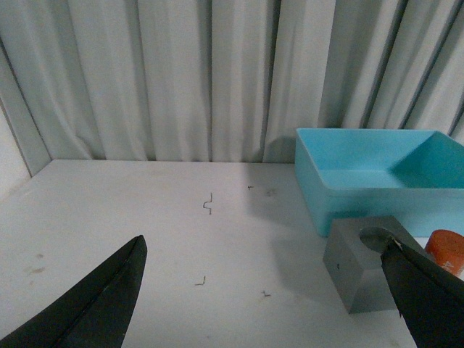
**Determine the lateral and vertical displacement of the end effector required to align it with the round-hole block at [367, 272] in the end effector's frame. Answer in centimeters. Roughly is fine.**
Aligning the claw with the round-hole block at [367, 272] in the gripper frame takes 14 centimeters right and 18 centimeters down.

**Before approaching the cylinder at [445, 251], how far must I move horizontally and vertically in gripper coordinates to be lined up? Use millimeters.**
To center the cylinder at [445, 251] on the tool axis, the gripper moves 251 millimeters right and 182 millimeters down.

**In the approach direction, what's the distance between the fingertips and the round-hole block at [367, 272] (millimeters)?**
The round-hole block at [367, 272] is 145 millimeters ahead.

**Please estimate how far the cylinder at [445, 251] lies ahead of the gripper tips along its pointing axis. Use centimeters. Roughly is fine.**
The cylinder at [445, 251]: 18 centimeters.

